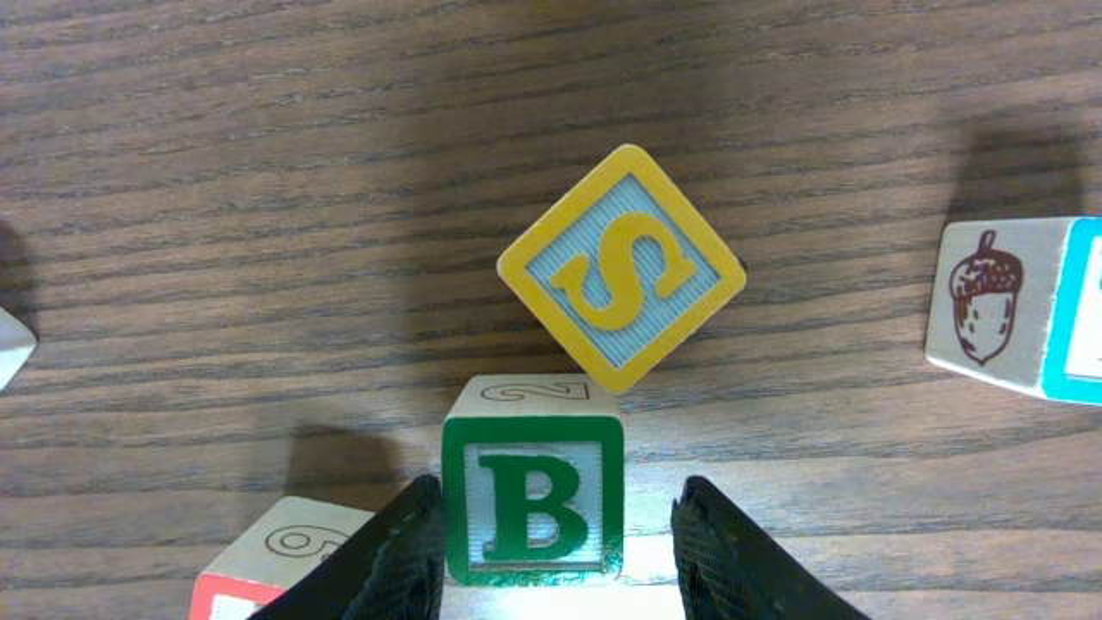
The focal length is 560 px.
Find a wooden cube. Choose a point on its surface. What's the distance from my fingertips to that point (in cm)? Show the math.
Where the fingertips would meet: pixel (549, 508), depth: about 9.5 cm
Wooden cube: pixel (534, 431), depth: about 9.1 cm
Forward = object depth - fingertip depth = 9.1 - 9.5 = -0.4 cm
Right of the fingertips: about -0.2 cm
Down from the fingertips: about -1.4 cm
Distance = sqrt(forward^2 + right^2 + down^2) = sqrt((-0.4)^2 + (-0.2)^2 + (-1.4)^2) = 1.5 cm
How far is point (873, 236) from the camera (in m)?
0.116
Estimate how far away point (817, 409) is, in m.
0.120
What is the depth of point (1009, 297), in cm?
9.6
